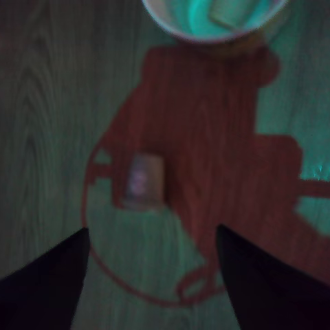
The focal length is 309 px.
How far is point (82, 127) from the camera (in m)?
0.283
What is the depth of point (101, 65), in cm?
26.7
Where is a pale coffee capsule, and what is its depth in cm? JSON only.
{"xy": [142, 181], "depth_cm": 23.7}
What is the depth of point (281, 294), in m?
0.076
